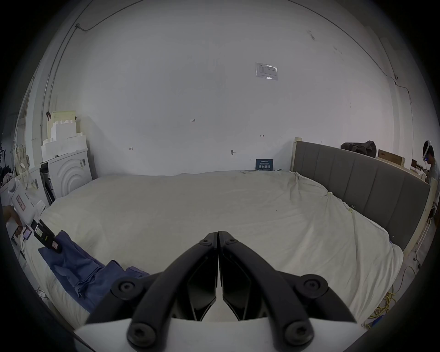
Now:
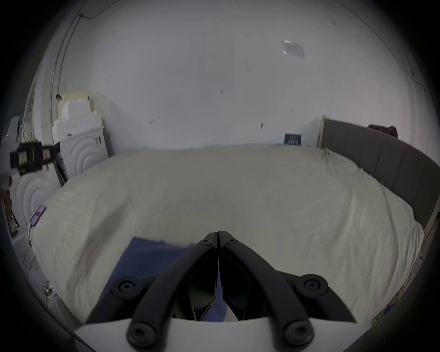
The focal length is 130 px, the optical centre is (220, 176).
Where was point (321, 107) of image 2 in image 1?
[294, 129]
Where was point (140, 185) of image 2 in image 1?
[114, 214]
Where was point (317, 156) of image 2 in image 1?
[284, 182]
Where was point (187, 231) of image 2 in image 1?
[142, 257]
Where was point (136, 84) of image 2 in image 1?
[117, 111]
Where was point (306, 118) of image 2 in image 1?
[278, 141]
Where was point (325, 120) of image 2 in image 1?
[297, 142]
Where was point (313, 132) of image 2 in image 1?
[286, 155]
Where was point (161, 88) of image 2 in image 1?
[139, 116]
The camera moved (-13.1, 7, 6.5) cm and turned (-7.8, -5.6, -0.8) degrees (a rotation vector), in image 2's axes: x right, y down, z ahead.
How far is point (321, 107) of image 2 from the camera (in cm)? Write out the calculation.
In image 1: (294, 129)
Lens distortion: too large to triangulate
Depth by eye ≈ 87.1 cm
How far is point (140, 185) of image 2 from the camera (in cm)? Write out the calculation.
In image 1: (114, 214)
Lens distortion: too large to triangulate
Depth by eye ≈ 47.9 cm
